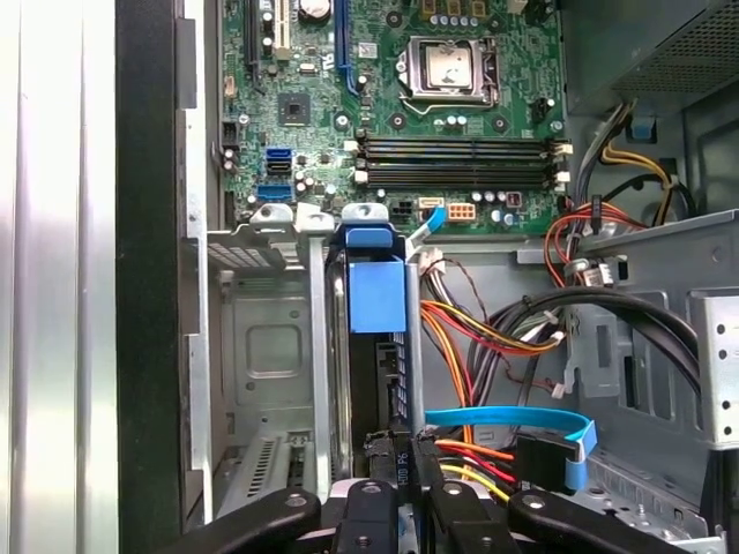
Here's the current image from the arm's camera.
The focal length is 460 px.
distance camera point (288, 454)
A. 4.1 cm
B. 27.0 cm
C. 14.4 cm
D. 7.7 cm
B
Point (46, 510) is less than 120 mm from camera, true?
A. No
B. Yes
A
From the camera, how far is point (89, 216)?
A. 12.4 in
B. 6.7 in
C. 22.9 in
A
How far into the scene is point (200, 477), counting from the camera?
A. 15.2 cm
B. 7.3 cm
A
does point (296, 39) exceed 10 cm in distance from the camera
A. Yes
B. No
A
